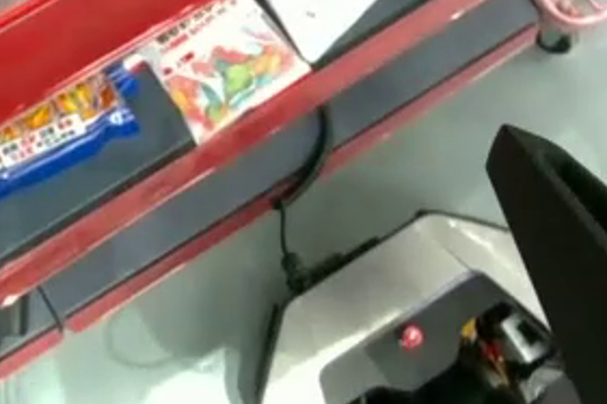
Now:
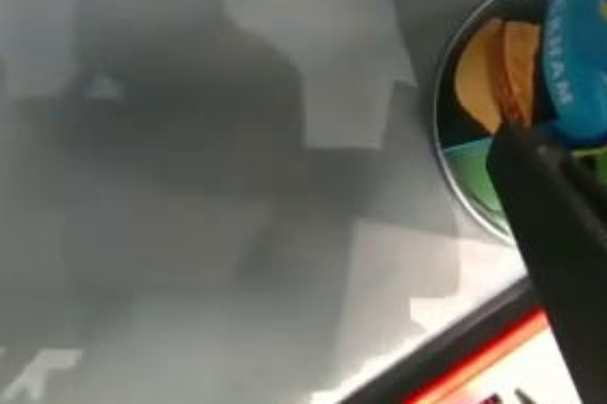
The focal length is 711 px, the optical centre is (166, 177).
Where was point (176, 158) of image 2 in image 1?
out of view
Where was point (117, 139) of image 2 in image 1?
out of view
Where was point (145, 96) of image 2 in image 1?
out of view
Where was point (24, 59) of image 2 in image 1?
out of view
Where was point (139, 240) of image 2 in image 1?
out of view
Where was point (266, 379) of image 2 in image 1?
out of view
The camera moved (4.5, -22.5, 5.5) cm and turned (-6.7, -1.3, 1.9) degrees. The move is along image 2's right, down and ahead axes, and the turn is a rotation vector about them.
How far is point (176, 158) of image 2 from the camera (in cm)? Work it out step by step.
Same point in image 1: out of view, so can't triangulate
Depth ≈ 16.8 cm
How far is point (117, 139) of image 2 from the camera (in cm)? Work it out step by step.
Same point in image 1: out of view, so can't triangulate
Depth ≈ 16.9 cm
